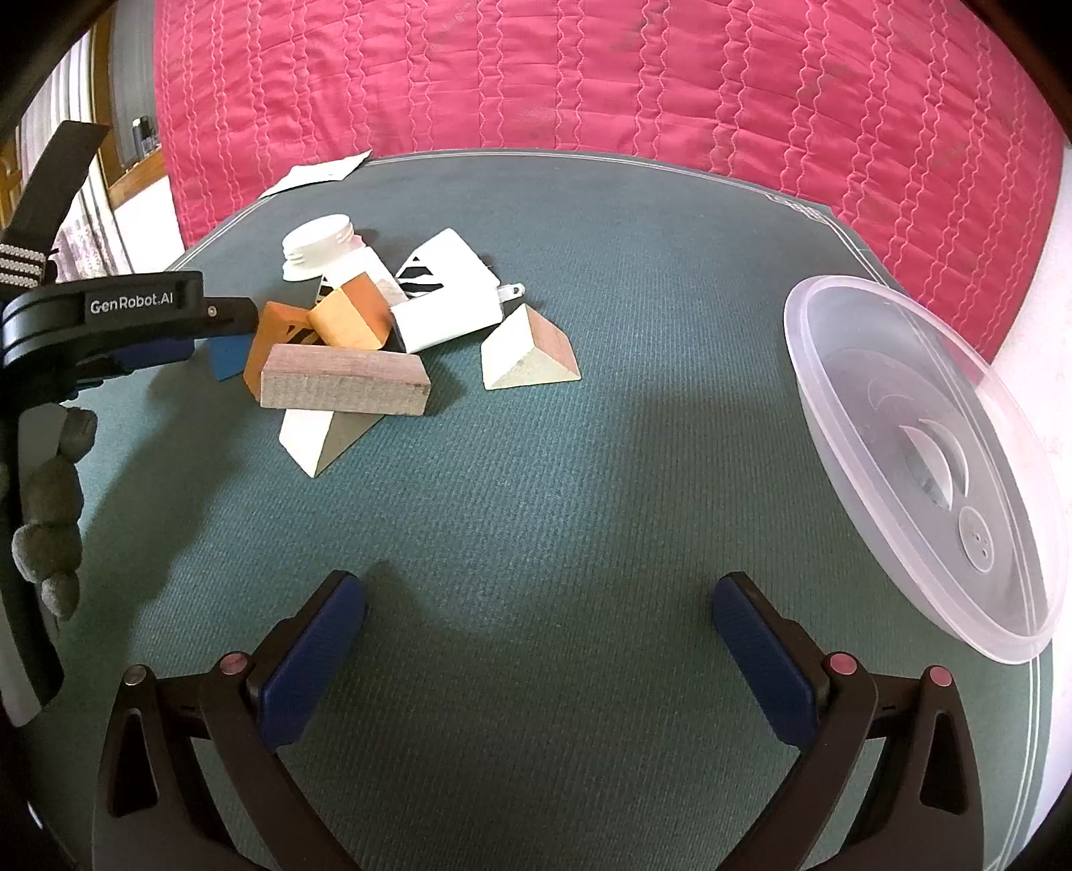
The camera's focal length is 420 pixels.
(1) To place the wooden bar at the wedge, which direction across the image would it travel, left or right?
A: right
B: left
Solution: A
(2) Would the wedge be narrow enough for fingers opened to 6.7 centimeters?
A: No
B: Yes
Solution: B
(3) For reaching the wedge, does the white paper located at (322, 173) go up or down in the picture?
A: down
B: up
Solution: A
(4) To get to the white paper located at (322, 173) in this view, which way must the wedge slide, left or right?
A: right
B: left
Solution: B
